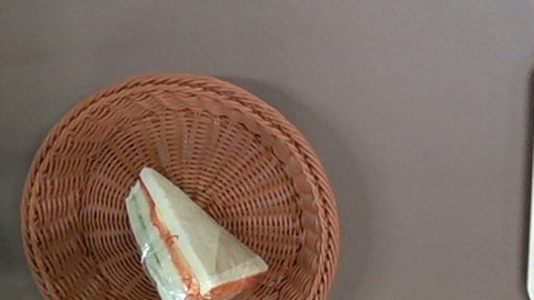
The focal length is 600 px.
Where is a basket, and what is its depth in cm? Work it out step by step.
Position in the image: (85, 276)
Endpoints: (22, 227), (339, 227)
Apparent size = 339 - 22 = 317 px
Physical size ≈ 29.0 cm
Distance = focal length × physical size / apparent size = 600 × 29.0 / 317 = 54.9 cm
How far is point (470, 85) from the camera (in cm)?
55.7
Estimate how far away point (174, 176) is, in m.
0.567
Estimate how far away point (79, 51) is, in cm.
56.7
